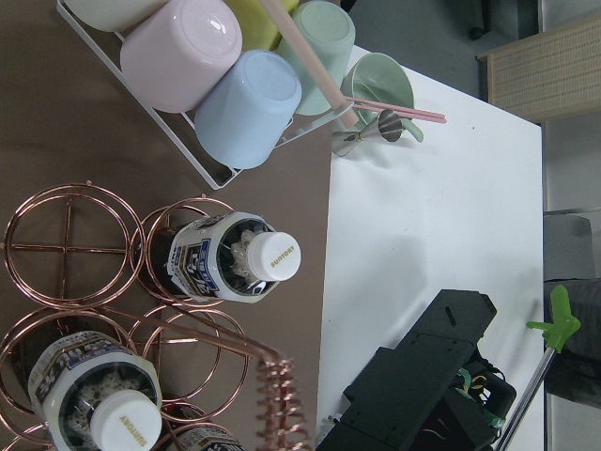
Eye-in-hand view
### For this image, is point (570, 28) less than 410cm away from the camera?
yes

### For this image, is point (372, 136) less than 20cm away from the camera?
no

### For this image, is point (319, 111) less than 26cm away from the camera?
no

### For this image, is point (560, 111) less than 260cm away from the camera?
yes

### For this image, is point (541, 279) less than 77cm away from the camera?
no

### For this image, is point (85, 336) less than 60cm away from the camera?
yes

